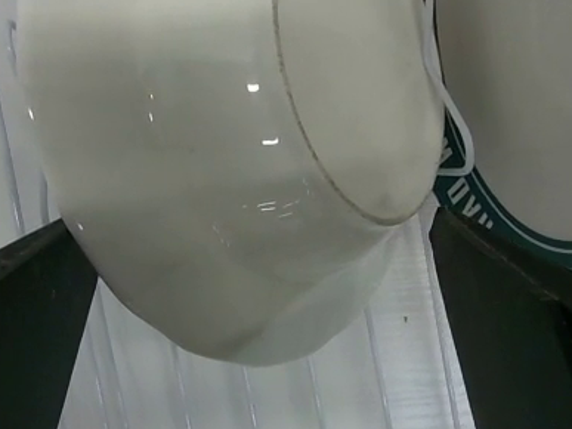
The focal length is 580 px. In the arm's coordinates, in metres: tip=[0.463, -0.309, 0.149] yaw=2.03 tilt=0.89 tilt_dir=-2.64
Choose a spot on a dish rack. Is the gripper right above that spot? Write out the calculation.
Dish rack: pixel (365, 420)
Where the gripper would land: (288, 191)
Error right in the image ≈ 0.037 m
Error up in the image ≈ -0.113 m
Image right, in the arm's axes = (cos(yaw), sin(yaw)) = (cos(2.03), sin(2.03)) = (-0.443, 0.896)
Image up, in the arm's axes = (-sin(yaw), cos(yaw)) = (-0.896, -0.443)
Move = error right × image right + error up × image up = 0.037 × (-0.443, 0.896) + (-0.113) × (-0.896, -0.443) = (0.085, 0.083) m
Target = tip + move = (0.463, -0.309) + (0.085, 0.083) = (0.548, -0.226) m
Length of the move = √(0.085² + 0.083²) = 0.119 m
Lined up (within 0.02 m)? 0.119 ≥ 0.02, so no
